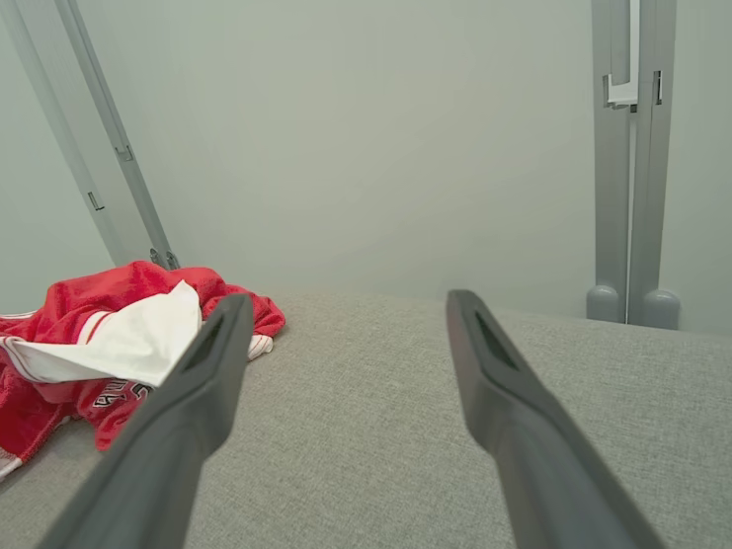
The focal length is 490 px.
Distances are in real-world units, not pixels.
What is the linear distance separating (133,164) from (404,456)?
1.049 m

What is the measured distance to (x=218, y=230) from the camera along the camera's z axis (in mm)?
1063

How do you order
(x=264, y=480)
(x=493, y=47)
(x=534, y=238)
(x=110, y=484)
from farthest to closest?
1. (x=534, y=238)
2. (x=493, y=47)
3. (x=264, y=480)
4. (x=110, y=484)

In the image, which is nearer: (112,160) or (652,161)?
(652,161)

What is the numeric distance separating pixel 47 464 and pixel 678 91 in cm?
67.2

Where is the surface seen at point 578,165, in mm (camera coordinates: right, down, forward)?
(254, -132, 601)

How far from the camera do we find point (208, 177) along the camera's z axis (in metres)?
0.997

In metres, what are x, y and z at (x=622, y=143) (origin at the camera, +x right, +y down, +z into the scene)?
(0.289, -0.148, 0.566)

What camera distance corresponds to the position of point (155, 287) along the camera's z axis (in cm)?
42.2

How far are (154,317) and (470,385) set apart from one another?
1.079ft

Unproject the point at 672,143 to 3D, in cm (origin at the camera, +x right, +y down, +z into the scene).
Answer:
(32.9, -14.1, 54.1)

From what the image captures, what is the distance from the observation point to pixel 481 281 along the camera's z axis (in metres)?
0.750

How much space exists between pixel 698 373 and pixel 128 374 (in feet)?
1.190

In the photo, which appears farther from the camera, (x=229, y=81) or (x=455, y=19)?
(x=229, y=81)

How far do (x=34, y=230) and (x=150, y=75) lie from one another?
0.394m

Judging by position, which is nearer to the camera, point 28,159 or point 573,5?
point 573,5

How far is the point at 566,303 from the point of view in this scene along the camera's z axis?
0.692 metres

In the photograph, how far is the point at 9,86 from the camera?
0.711 m

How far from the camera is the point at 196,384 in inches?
3.18

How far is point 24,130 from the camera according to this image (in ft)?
2.415

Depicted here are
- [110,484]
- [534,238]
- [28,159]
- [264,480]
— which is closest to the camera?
[110,484]

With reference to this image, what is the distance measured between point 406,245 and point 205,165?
47.3 cm

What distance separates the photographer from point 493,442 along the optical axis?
0.084m
